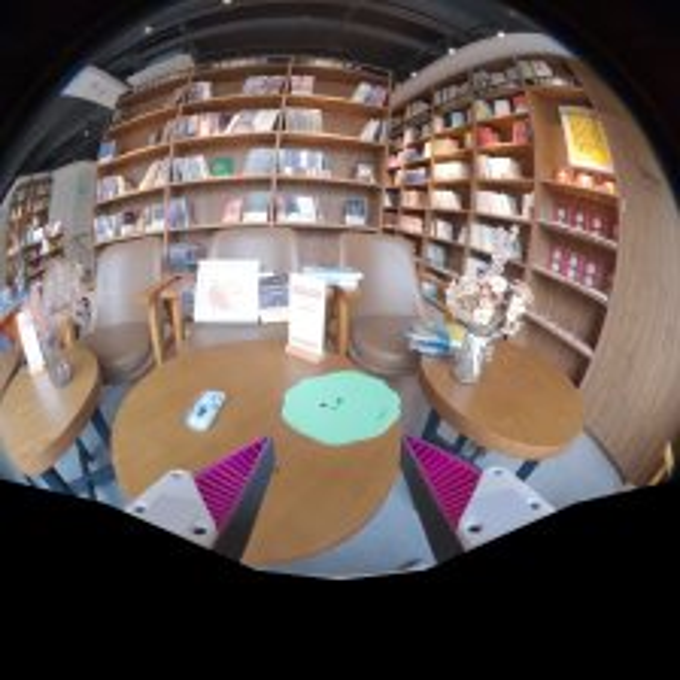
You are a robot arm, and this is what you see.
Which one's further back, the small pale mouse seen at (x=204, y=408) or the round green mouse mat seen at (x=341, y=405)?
The round green mouse mat
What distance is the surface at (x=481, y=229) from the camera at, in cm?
216.3 centimeters
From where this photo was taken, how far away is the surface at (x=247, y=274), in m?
1.126 meters
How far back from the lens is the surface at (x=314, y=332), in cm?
67.5 centimeters
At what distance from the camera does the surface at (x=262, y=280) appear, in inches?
45.5 inches
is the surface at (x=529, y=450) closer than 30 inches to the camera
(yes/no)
Yes
